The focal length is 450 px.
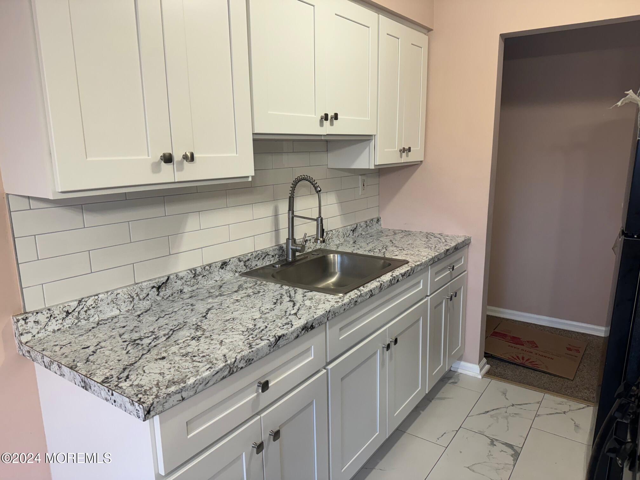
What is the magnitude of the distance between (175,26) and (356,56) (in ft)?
3.36

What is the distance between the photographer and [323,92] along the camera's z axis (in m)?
1.92

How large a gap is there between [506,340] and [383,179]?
1552mm

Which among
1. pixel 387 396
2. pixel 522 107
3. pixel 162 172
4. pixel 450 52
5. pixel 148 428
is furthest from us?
pixel 522 107

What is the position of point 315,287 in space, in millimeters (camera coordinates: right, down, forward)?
(-17, 185, 1753)

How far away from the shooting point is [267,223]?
215 cm

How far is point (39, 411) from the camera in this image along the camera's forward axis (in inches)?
55.5

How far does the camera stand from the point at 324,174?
250cm

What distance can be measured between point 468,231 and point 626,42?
5.64 feet

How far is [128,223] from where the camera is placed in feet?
5.13

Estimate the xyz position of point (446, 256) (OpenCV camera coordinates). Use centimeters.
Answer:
(71, 9, 249)

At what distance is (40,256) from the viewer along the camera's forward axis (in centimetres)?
136

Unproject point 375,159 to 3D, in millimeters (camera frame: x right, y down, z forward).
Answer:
(294, -425, 2359)

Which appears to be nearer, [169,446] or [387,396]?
[169,446]

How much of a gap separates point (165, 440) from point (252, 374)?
0.29m

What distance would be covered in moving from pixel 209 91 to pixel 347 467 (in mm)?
1486

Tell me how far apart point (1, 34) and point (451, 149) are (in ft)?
7.46

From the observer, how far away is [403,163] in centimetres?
268

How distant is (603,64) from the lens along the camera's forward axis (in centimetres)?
310

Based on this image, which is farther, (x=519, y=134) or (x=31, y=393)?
(x=519, y=134)

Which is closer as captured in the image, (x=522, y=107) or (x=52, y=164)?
(x=52, y=164)

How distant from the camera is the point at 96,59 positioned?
44.8 inches

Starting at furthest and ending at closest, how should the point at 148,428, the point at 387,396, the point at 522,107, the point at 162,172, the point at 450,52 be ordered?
the point at 522,107 → the point at 450,52 → the point at 387,396 → the point at 162,172 → the point at 148,428
